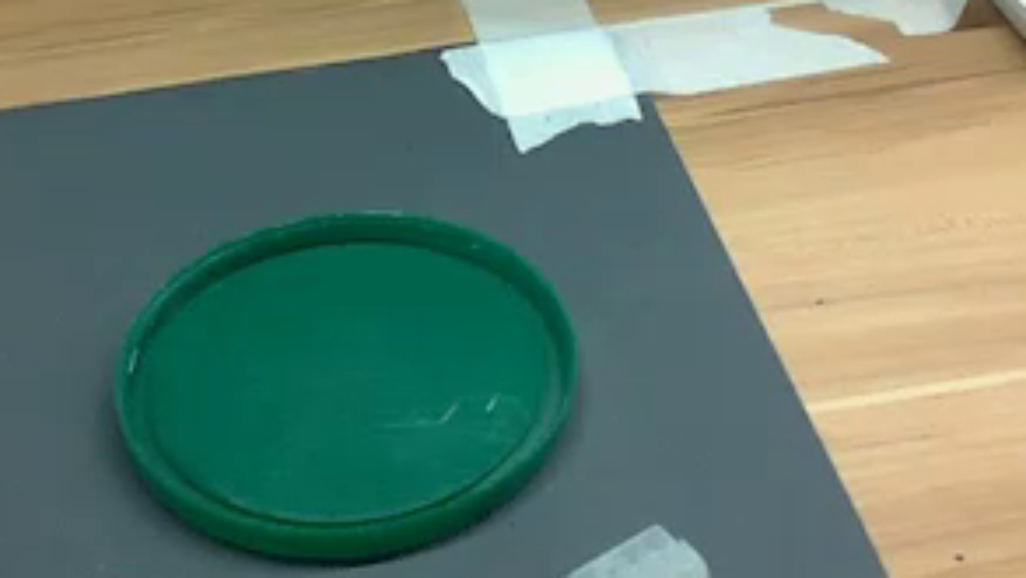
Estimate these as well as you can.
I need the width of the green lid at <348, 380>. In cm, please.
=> 8.4 cm
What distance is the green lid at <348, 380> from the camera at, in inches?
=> 15.7 in
